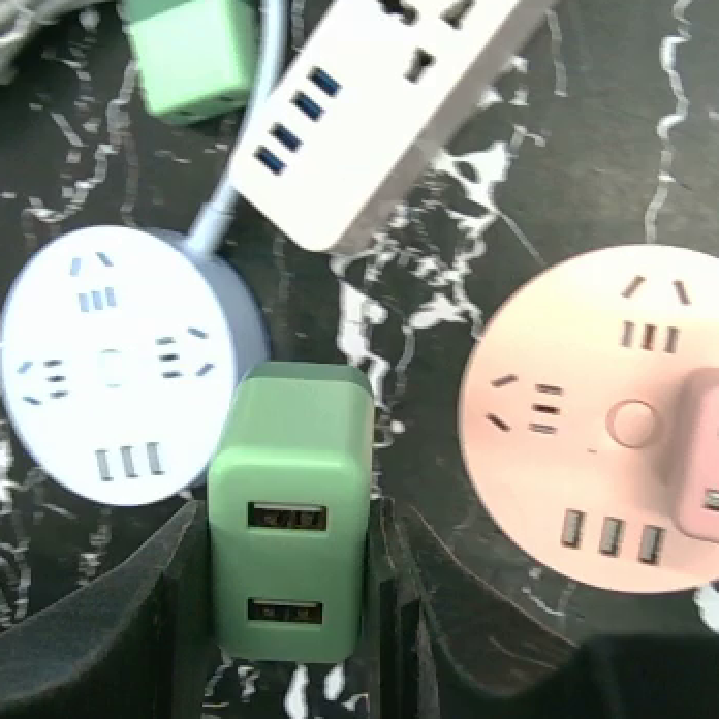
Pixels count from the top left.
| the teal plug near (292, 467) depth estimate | 0.126 m |
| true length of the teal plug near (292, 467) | 0.056 m |
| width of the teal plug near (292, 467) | 0.026 m |
